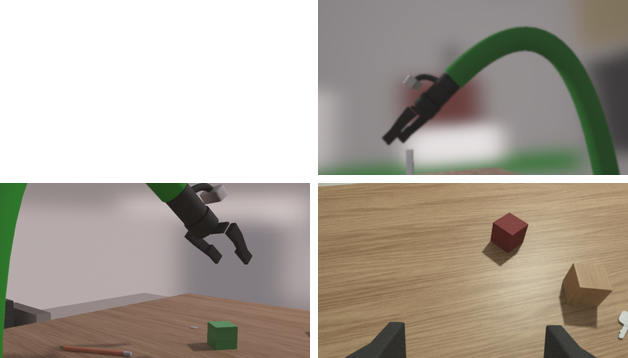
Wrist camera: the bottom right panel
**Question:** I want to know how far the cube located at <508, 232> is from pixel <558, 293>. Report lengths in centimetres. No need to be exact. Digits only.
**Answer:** 13

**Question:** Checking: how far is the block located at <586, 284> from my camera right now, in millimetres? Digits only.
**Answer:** 315

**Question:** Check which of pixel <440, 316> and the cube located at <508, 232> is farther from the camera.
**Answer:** cube located at <508, 232>

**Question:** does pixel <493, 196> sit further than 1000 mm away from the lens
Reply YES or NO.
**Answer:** NO

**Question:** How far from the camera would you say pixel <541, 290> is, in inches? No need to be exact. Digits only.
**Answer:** 14

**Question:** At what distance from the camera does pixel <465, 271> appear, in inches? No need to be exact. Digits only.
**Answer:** 15

